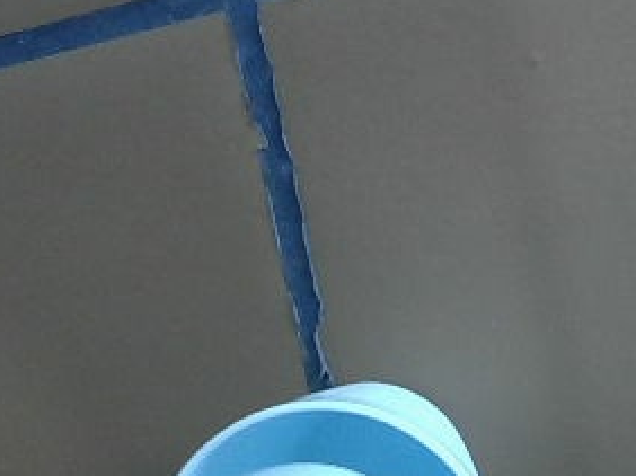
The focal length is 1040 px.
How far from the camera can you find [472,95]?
0.295 metres

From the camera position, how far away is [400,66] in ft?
0.980

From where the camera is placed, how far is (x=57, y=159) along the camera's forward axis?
1.051 ft

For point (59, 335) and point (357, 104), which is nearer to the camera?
point (357, 104)

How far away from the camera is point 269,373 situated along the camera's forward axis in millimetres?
311

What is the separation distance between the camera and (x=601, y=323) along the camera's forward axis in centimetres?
29.1

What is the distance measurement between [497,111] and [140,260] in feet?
0.376

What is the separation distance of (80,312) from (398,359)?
97 mm

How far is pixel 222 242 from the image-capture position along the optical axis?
1.023ft

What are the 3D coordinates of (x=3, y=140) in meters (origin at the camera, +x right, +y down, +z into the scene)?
(-0.096, -0.030, 0.324)

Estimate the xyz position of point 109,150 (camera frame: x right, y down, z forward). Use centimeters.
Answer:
(-6.3, -2.7, 31.7)

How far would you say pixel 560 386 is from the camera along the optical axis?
0.294 meters

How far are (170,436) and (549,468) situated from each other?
111 mm

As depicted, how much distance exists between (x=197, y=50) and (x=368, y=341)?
100 millimetres

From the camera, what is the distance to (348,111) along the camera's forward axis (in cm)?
30.2

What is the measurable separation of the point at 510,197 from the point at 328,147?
5.5 centimetres

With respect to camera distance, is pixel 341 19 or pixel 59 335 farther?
pixel 59 335

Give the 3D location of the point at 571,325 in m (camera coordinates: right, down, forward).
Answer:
(0.072, 0.025, 0.293)

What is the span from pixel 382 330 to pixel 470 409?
34 mm

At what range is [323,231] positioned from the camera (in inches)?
12.03

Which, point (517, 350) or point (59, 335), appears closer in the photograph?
point (517, 350)
